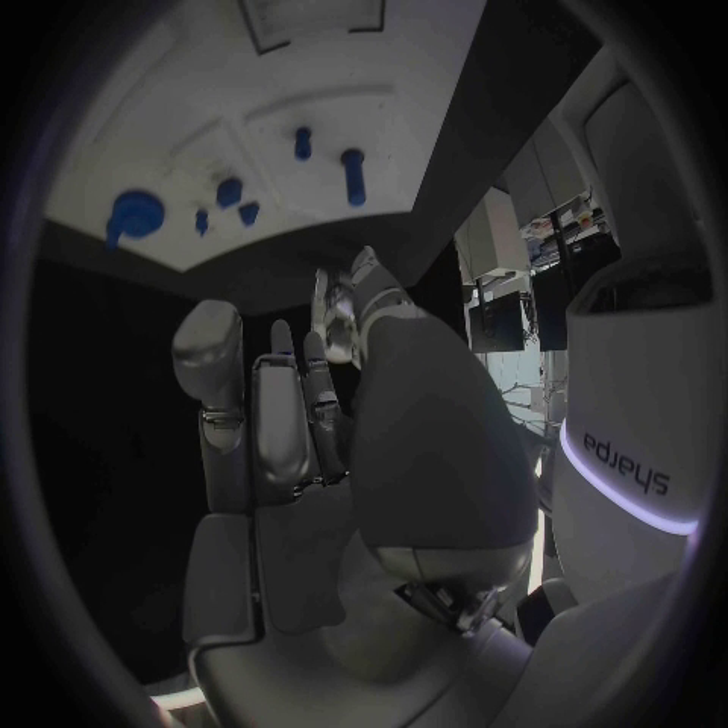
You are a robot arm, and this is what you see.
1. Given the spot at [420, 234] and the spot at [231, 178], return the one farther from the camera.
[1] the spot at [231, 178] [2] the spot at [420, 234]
2
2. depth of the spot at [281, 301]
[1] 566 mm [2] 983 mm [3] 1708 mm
1
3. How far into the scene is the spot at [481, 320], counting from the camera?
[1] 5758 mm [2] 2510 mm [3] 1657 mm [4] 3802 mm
3
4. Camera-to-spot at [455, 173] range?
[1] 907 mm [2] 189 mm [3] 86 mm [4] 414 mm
2
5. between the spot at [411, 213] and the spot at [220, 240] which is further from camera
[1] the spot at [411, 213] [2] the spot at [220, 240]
1
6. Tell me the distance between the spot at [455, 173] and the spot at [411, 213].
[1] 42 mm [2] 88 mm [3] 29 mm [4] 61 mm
2
